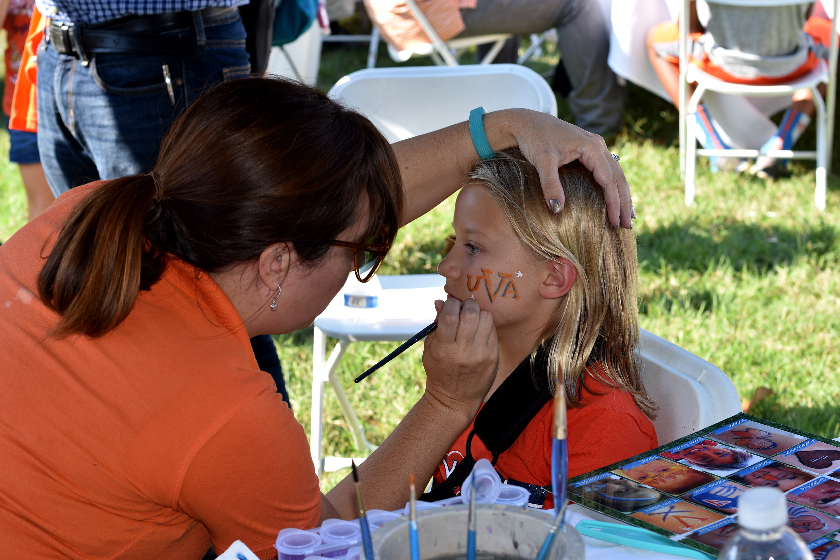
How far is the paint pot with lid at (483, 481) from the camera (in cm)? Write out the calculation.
Edges: (482, 458), (482, 503)
Actual span ≈ 4.2 cm
Apparent span = 503 - 458 = 45 px
Focal length ≈ 1930 px
Depth = focal length * actual span / apparent span = 1930 * 4.2 / 45 = 180.1 cm
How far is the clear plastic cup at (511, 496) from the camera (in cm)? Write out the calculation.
Edges: (498, 493), (529, 496)
Actual span ≈ 2.9 cm
Apparent span = sqrt((529 - 498)^2 + (496 - 493)^2) = 31 px
Depth = focal length * actual span / apparent span = 1930 * 2.9 / 31 = 180.5 cm
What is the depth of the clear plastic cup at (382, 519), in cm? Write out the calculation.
Edges: (371, 530), (402, 514)
Actual span ≈ 3.2 cm
Apparent span = sqrt((402 - 371)^2 + (530 - 514)^2) = 35 px
Depth = focal length * actual span / apparent span = 1930 * 3.2 / 35 = 176.5 cm
